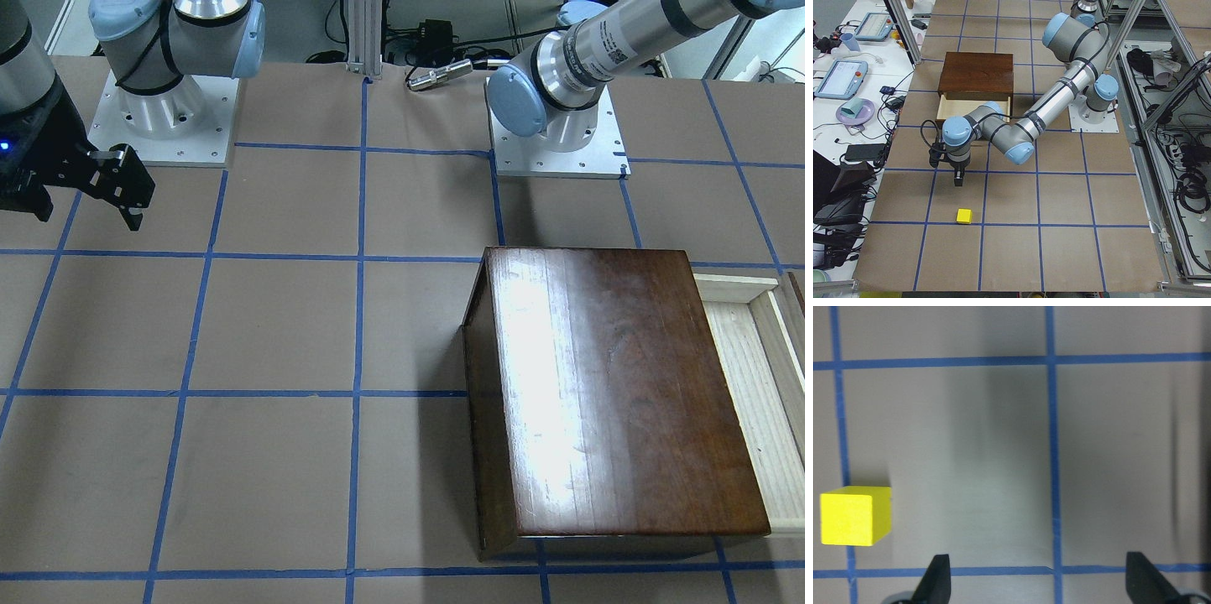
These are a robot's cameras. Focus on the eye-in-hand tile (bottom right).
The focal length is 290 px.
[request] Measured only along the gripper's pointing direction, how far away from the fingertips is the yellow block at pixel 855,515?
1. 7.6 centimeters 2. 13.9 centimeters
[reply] 2
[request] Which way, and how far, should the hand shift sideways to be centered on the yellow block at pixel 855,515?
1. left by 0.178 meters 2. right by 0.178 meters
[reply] 1
